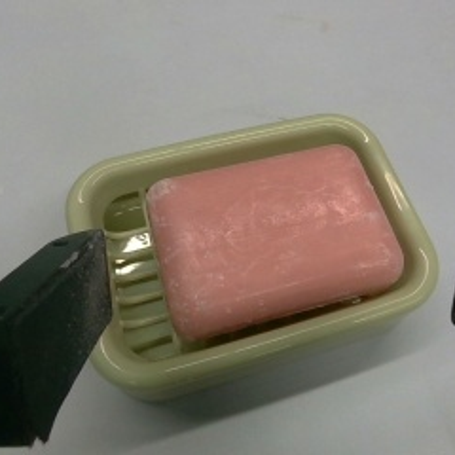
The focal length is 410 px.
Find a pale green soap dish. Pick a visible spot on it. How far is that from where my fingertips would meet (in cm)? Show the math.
Where the fingertips would meet: at (276, 255), depth: about 11.4 cm
Pale green soap dish: at (139, 357), depth: about 13.1 cm
Forward = object depth - fingertip depth = 13.1 - 11.4 = 1.7 cm
Right of the fingertips: about -4.2 cm
Down from the fingertips: about 3.4 cm
Straight-line distance = sqrt(forward^2 + right^2 + down^2) = sqrt(1.7^2 + (-4.2)^2 + 3.4^2) = 5.7 cm
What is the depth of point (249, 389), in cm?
15.3
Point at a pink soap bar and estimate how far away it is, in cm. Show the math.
Location: (272, 234)
Edges: (159, 265), (382, 209)
Size in the image = sqrt((382 - 159)^2 + (265 - 209)^2) = 230 px
Real size: about 7.5 cm
Depth = focal length * real size / size in the image = 410 * 7.5 / 230 = 13.4 cm
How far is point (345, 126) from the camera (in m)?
0.165
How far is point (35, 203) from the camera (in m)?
0.179
